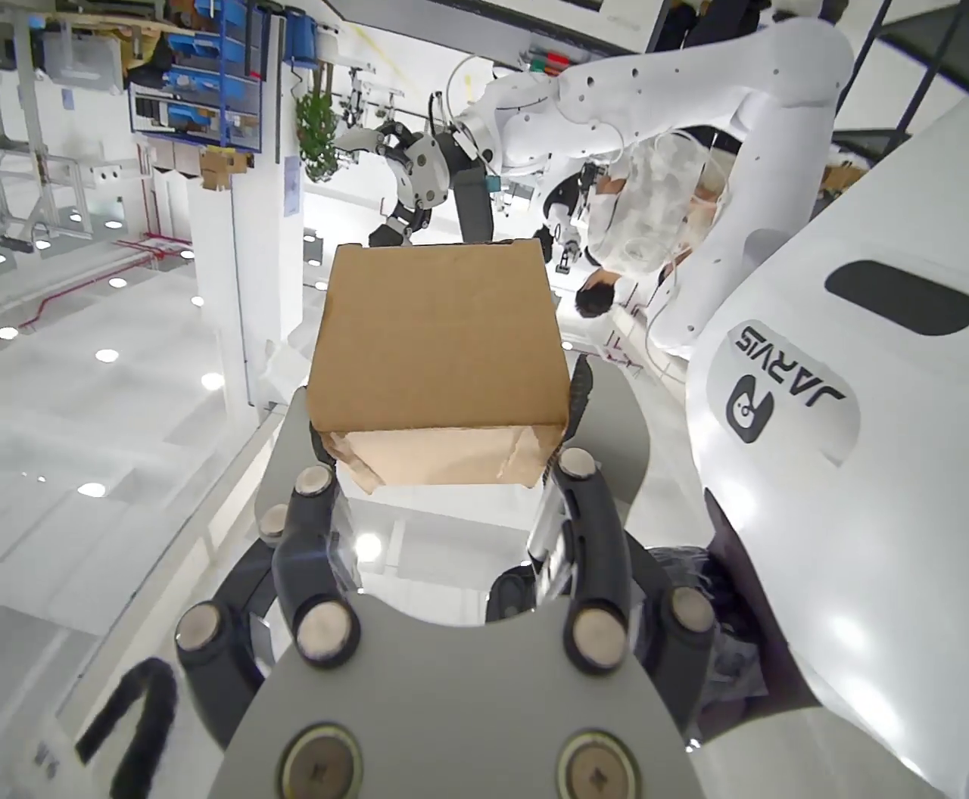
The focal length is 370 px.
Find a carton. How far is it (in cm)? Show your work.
Position in the image: (439, 334)
Edges: (310, 370), (566, 364)
Span in the image = sqrt((566 - 310)**2 + (370 - 364)**2) = 256 px
Physical span ~ 7.3 cm
Depth = focal length * physical span / span in the image = 370 * 7.3 / 256 = 10.6 cm
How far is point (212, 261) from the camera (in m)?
4.749
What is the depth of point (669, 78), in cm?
38.0
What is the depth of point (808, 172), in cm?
33.2
